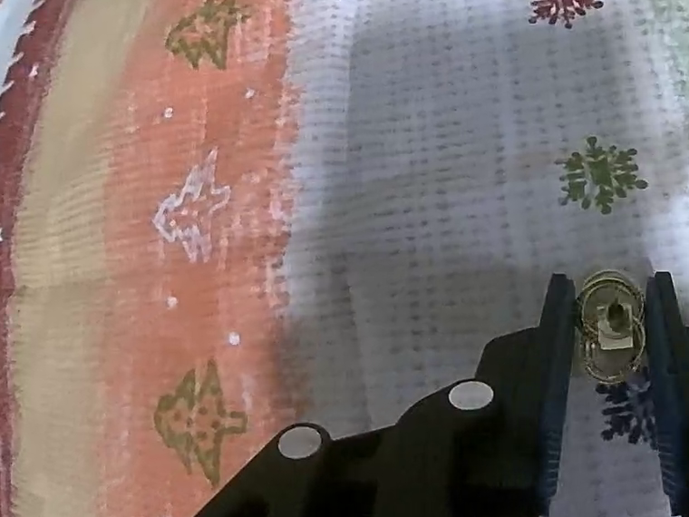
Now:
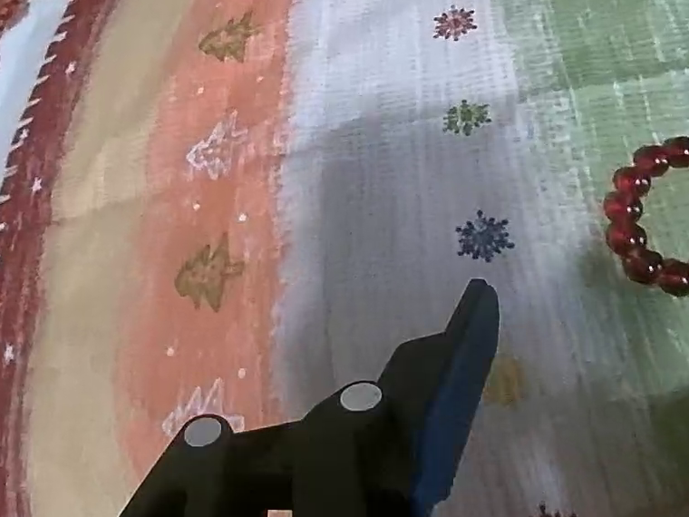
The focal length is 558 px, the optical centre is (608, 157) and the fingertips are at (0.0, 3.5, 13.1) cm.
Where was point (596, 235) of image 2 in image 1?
out of view
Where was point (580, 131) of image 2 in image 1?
out of view
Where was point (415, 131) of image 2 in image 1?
[508, 206]
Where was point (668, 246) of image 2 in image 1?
out of view
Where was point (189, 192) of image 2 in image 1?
[161, 279]
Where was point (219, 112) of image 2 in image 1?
[194, 150]
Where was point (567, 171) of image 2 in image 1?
out of view
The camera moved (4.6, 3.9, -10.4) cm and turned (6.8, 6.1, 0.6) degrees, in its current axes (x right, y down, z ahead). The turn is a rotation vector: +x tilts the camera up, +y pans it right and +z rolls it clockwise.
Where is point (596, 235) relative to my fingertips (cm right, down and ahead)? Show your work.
Match in image 1: out of view, so can't triangulate
Depth by eye ≈ 21.8 cm
Right of the camera = (x - centre x) * depth / focal length = (596 - 608) * 21.8 / 558 = -0.5 cm
Down from the camera = (y - centre y) * depth / focal length = (235 - 157) * 21.8 / 558 = 3.0 cm
Offset = (right, down, depth) - fingertips = (-0.5, 3.0, 21.8) - (0.0, 3.5, 13.1) = (-0.5, -0.5, 8.7) cm
Between the fingers? no
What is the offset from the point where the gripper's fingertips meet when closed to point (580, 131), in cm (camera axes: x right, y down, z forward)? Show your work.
Match in image 1: out of view, so can't triangulate
Depth by eye ≈ 24.2 cm
Right of the camera = (x - centre x) * depth / focal length = (580 - 608) * 24.2 / 558 = -1.2 cm
Down from the camera = (y - centre y) * depth / focal length = (131 - 157) * 24.2 / 558 = -1.1 cm
Offset = (right, down, depth) - fingertips = (-1.2, -1.1, 24.2) - (0.0, 3.5, 13.1) = (-1.2, -4.6, 11.1) cm
Between the fingers? no
